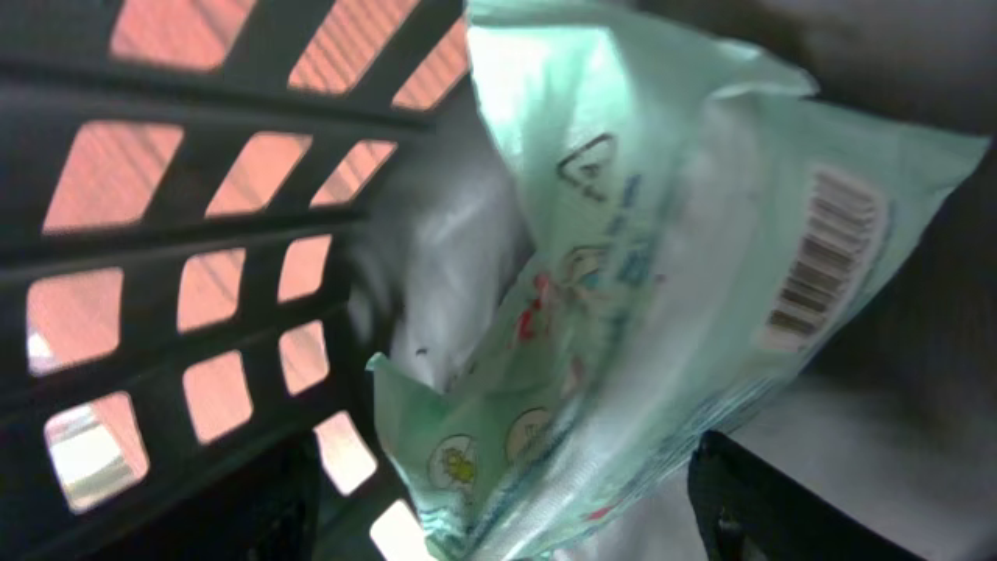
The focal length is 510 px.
The teal packet at pixel (728,201) sits 7 centimetres from the camera.
Relative to the end effector, the dark grid at pixel (67,86) falls on the left.
Compared with the jaws, the teal packet at pixel (728,201) is off to the right.
In the wrist camera frame, the gripper points at the dark grid at pixel (67,86) by going up.
